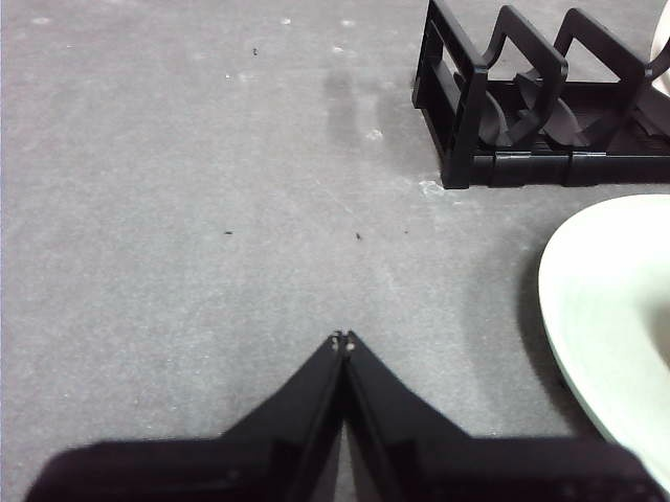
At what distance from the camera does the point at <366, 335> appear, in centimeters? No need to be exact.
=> About 22 centimeters from the camera.
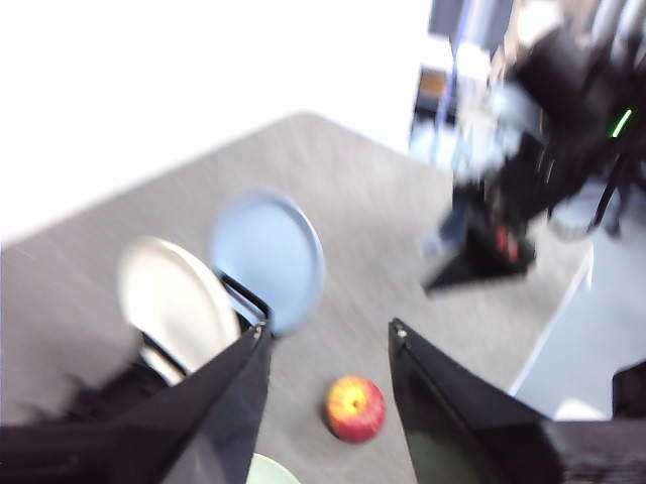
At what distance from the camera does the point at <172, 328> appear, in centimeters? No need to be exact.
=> About 60 centimeters from the camera.
